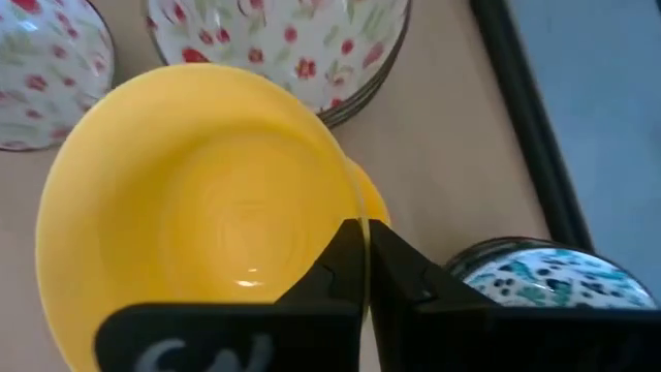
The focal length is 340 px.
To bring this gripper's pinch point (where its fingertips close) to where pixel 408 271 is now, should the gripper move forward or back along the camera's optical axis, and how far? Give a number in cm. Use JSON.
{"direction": "back", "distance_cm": 4.0}

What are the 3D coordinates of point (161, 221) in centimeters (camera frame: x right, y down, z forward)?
(-7.5, 1.7, 14.8)

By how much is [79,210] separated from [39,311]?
23.5 cm

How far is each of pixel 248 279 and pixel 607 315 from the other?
137mm

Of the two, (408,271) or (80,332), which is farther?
(80,332)

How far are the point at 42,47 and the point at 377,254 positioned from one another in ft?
1.10

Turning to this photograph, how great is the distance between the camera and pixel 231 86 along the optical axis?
0.12 meters

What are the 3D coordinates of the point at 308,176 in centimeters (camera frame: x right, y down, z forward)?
(-0.9, -0.3, 14.1)

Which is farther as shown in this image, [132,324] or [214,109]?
[214,109]

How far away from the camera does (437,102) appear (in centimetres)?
30.4

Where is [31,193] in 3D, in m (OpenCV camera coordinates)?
(-0.261, 0.010, 0.290)

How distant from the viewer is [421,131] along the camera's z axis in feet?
0.98

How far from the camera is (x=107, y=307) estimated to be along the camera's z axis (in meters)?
0.13

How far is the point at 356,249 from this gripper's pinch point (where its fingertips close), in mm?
29

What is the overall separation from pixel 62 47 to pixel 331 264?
328 mm

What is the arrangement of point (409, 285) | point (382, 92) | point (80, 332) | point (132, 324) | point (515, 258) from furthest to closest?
point (382, 92), point (515, 258), point (80, 332), point (409, 285), point (132, 324)

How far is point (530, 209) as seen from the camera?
30.8 cm

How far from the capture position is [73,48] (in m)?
0.28

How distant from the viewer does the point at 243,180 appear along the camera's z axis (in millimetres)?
146

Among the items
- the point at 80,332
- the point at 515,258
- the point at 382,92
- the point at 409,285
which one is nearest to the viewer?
the point at 409,285

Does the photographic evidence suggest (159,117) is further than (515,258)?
No

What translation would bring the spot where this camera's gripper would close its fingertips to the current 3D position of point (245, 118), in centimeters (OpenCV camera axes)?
(-4.4, -4.5, 2.5)

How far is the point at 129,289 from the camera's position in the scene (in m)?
0.14

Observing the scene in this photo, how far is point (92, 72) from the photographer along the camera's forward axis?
294 millimetres

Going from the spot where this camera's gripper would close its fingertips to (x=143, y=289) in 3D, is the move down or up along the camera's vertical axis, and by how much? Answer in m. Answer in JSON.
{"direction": "down", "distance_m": 0.027}

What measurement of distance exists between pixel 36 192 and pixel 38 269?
0.779 feet
